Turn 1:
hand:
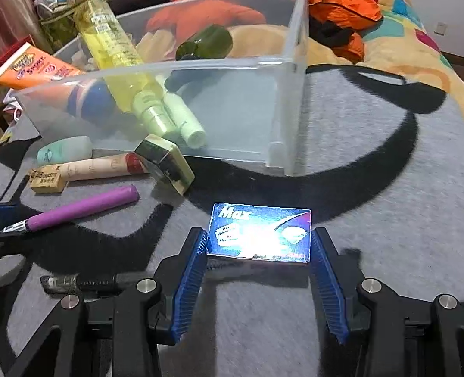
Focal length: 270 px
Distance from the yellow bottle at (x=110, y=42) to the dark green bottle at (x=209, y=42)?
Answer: 9.5 centimetres
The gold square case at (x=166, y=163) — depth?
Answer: 14.6 centimetres
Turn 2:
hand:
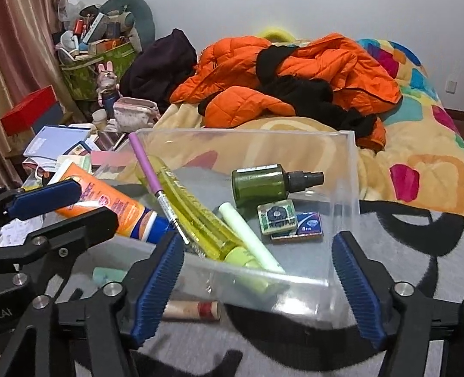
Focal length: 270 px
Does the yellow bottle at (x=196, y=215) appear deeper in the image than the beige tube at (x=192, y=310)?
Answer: yes
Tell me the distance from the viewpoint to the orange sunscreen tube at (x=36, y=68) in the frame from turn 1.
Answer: 17.9 centimetres
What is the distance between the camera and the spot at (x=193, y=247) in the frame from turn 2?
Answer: 22.2 centimetres
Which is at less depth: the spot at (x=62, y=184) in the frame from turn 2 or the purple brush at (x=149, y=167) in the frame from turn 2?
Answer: the spot at (x=62, y=184) in the frame from turn 2
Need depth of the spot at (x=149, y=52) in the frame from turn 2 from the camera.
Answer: 92.6 centimetres
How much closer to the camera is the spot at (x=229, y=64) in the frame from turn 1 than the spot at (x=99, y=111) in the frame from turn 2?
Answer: 92.5 centimetres
